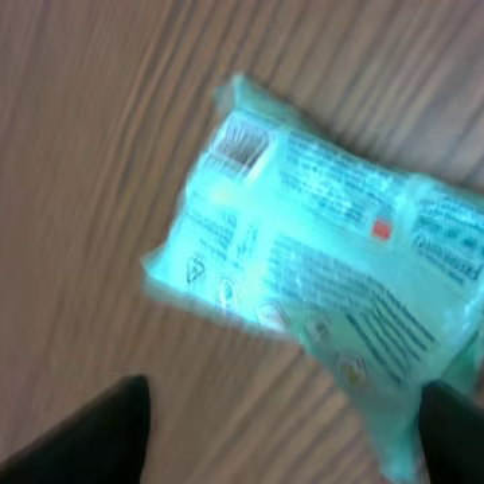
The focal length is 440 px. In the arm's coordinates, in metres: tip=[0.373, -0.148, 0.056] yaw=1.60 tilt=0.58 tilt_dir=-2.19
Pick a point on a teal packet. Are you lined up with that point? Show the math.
Teal packet: pixel (331, 253)
Going straight down, the gripper lands at: (350, 345)
Gap right in the picture ≈ -0.007 m
Gap up in the picture ≈ 0.027 m
Picture right, in the arm's axes = (cos(yaw), sin(yaw)) = (cos(1.60), sin(1.60)) = (-0.029, 1.000)
Picture up, in the arm's axes = (-sin(yaw), cos(yaw)) = (-1.000, -0.029)
Move = gap right × picture right + gap up × picture up = -0.007 × (-0.029, 1.000) + 0.027 × (-1.000, -0.029) = (-0.027, -0.008) m
Goal = tip + move = (0.373, -0.148) + (-0.027, -0.008) = (0.346, -0.156) m
Length of the move = √((-0.027)² + (-0.008)²) = 0.028 m
Lined up (within 0.02 m)? 0.028 ≥ 0.02, so no
